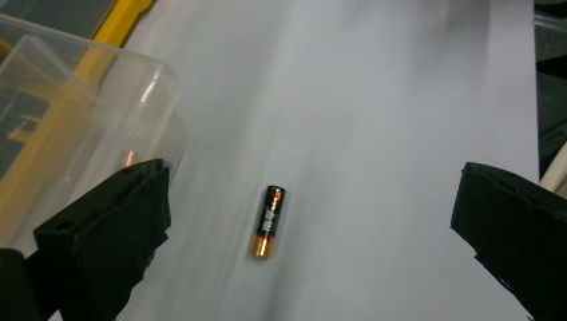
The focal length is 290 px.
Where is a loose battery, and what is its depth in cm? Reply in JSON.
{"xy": [268, 221], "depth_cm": 19.7}
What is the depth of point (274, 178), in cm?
22.1
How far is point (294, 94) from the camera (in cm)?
24.6
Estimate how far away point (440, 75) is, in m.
0.256
